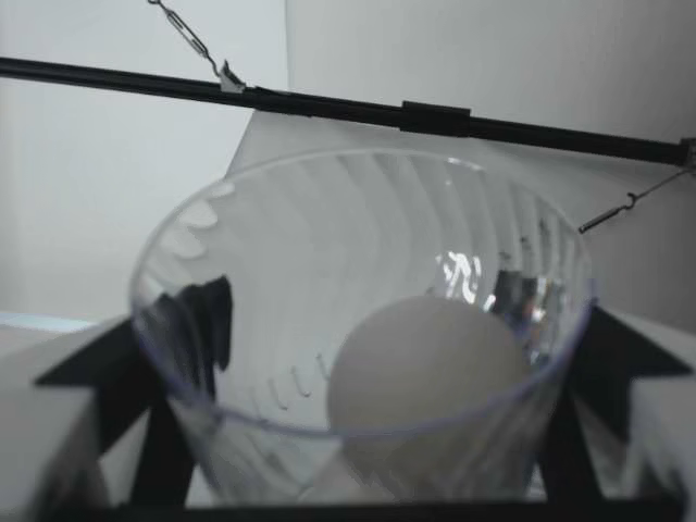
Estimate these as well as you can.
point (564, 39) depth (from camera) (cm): 82
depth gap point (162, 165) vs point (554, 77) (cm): 23
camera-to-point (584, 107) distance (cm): 85
